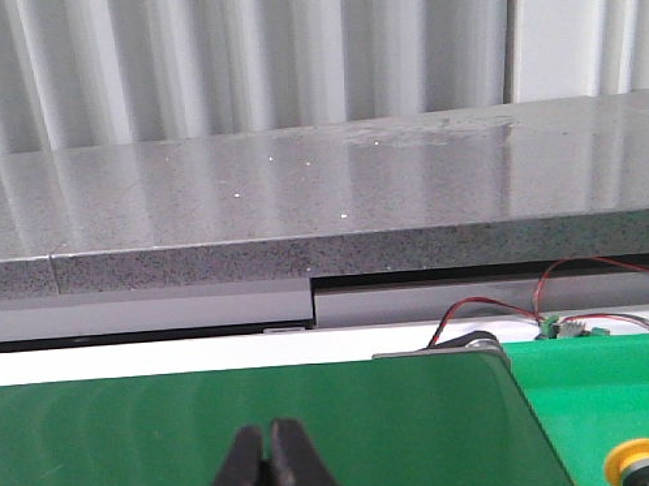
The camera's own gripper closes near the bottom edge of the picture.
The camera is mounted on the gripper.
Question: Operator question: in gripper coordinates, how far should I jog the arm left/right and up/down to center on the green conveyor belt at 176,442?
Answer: Shift 5.0 centimeters left and 12.0 centimeters down.

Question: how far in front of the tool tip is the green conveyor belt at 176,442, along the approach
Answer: I'd say 19.3 centimeters.

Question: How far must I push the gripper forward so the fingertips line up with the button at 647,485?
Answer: That'd be 18.5 centimeters.

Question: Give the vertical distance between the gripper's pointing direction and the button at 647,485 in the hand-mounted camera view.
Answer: Move 13.9 centimeters down.

